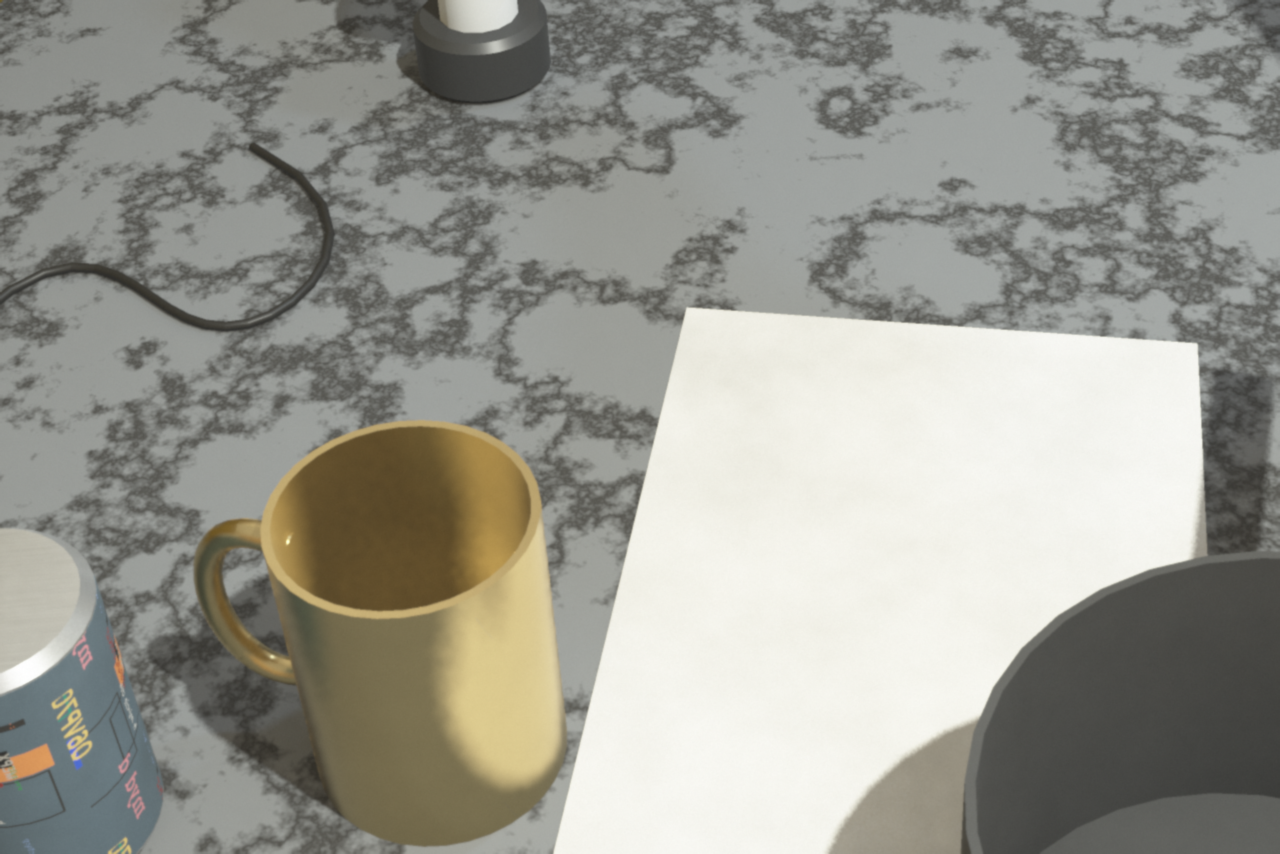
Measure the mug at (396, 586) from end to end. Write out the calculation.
Physical span: about 14.3 cm
Endpoints: (306, 456), (542, 796)
Apparent span = sqrt((542 - 306)^2 + (796 - 456)^2) = 414 px
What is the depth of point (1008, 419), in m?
0.824
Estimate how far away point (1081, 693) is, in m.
0.620
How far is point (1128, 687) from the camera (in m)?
0.631
